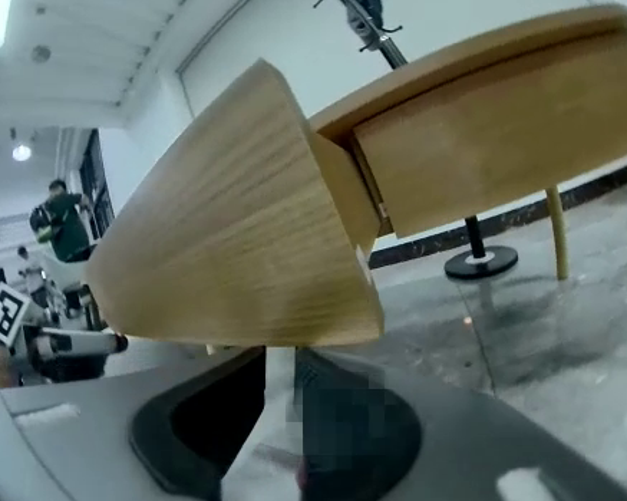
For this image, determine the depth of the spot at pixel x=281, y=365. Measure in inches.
23.3in

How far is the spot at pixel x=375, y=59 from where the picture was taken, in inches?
42.8in

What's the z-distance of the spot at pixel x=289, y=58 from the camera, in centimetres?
127.0cm

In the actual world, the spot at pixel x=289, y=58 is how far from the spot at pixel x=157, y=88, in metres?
1.557m

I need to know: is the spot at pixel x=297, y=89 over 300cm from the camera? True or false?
false

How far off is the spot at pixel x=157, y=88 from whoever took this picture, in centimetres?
160.7cm

